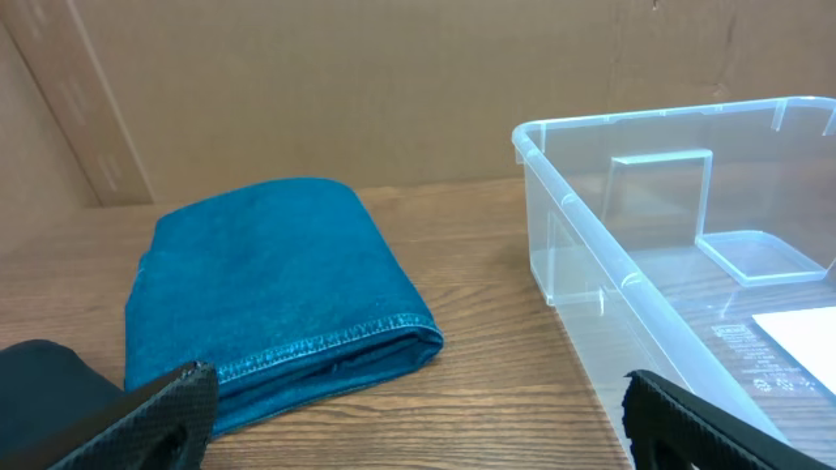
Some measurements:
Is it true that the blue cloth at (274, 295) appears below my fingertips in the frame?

no

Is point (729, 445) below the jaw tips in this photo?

yes

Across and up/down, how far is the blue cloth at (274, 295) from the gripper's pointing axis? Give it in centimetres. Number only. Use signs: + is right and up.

-11, -11

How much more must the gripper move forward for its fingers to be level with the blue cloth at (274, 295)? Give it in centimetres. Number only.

20

